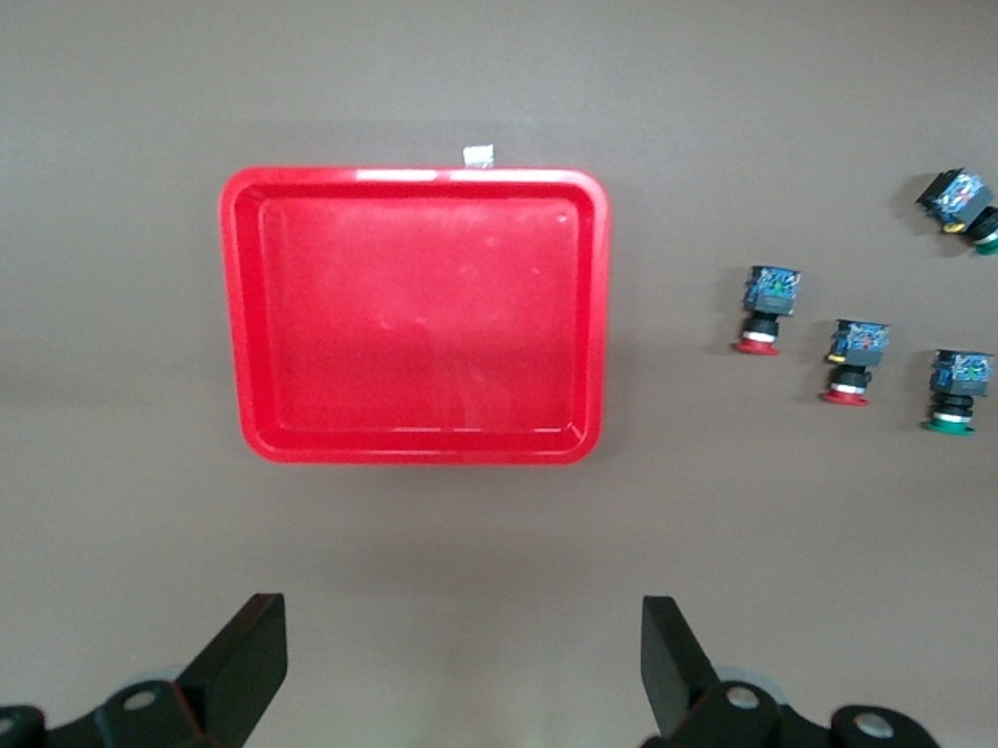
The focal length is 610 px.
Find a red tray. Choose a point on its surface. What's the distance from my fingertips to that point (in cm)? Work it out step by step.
Where the fingertips would meet: pixel (465, 609), depth ≈ 16.4 cm
Red tray: pixel (417, 310), depth ≈ 55.4 cm
Ahead = object depth − fingertip depth = 55.4 − 16.4 = 39.0 cm
Right of the fingertips ≈ -6.9 cm
Down from the fingertips ≈ -12.6 cm
Straight-line distance = √(ahead² + right² + down²) = √(39.0² + (-6.9)² + (-12.6)²) = 41.6 cm
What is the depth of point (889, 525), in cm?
61.1
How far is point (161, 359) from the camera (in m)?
0.564
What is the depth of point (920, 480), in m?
0.600
